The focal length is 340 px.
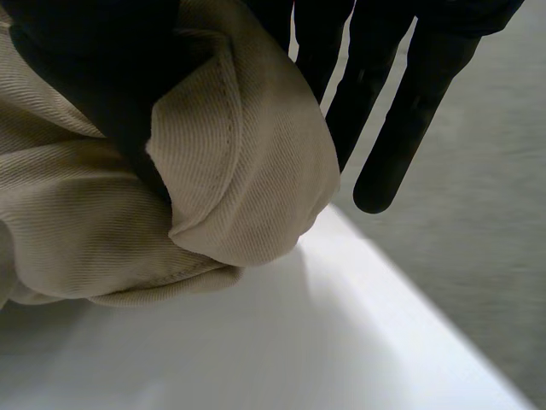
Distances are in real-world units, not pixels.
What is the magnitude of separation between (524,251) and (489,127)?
257 millimetres

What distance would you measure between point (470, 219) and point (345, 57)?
35.8 centimetres

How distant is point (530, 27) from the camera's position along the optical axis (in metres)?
0.50

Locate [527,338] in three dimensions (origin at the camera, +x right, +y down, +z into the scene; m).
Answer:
(0.532, 0.282, 0.687)

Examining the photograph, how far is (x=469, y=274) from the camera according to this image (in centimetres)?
62.3

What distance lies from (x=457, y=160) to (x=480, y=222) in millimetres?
130

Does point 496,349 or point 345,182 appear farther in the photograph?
point 496,349

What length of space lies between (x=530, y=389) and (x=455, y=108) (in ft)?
2.16

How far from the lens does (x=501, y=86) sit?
52.5 cm

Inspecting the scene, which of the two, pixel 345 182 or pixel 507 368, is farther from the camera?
pixel 507 368

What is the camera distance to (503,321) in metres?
0.67

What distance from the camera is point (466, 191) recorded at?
0.57 metres

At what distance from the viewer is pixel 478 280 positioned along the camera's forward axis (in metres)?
0.63

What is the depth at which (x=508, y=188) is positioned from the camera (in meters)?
0.58

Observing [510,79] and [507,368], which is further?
[507,368]

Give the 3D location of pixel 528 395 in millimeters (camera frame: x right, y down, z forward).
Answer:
(568, 423, 733)

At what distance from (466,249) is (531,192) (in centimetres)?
15.0

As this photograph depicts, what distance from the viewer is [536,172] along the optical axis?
578mm

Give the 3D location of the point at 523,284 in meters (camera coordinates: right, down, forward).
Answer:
(0.491, 0.160, 0.645)

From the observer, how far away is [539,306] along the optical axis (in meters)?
0.67

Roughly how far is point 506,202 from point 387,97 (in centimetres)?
29.7
